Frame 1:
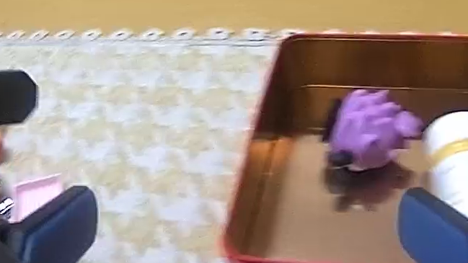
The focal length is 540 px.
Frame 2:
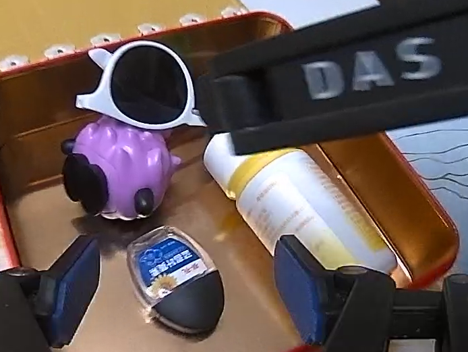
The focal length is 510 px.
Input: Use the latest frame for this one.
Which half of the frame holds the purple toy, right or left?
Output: left
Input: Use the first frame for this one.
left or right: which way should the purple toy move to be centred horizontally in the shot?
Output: left
